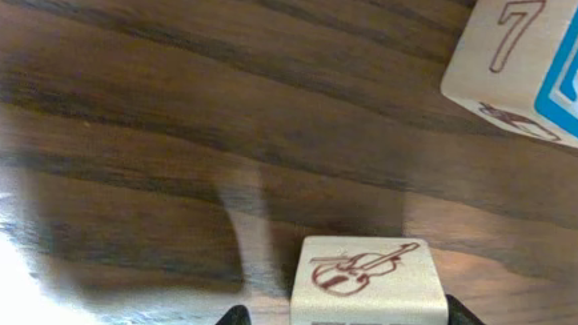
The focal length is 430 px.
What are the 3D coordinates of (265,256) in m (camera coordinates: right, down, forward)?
(-0.005, 0.023, 0.106)

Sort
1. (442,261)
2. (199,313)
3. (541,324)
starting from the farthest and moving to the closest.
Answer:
1. (541,324)
2. (442,261)
3. (199,313)

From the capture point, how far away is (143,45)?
8.6 cm

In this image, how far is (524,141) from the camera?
0.418ft

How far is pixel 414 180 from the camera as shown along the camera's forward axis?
116mm

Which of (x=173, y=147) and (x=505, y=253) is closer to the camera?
(x=173, y=147)

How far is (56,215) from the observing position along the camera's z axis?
0.289 ft

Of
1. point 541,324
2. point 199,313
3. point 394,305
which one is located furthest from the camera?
point 541,324

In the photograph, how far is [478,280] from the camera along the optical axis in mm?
135

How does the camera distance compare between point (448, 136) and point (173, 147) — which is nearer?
point (173, 147)

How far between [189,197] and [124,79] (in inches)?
1.07

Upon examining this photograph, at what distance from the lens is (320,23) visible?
0.097 metres

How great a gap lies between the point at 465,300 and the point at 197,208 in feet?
0.307

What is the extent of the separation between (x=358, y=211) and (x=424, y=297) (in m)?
0.034

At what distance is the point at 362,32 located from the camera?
10.1 cm

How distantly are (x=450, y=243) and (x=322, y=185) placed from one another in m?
0.049

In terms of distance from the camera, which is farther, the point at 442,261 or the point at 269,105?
the point at 442,261

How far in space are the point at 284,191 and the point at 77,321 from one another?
52mm

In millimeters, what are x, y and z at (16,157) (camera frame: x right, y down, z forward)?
(-49, -1, 84)

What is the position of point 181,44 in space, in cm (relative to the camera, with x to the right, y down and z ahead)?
(-2.1, -2.3, 8.8)

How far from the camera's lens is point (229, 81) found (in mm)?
93

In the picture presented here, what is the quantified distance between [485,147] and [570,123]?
3.3cm

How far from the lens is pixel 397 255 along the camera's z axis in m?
0.098
